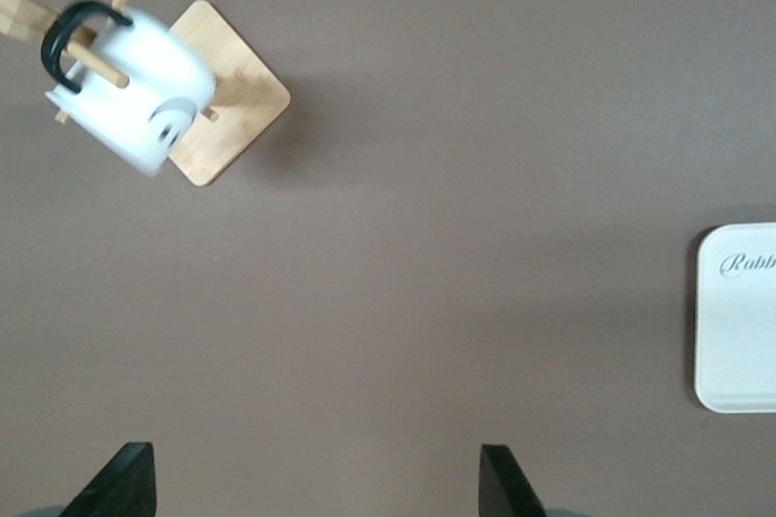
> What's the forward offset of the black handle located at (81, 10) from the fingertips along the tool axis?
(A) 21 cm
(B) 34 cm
A
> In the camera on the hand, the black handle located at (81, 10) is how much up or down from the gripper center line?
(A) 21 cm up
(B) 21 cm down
A
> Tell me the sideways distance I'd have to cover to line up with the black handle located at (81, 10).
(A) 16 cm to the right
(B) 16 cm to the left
B
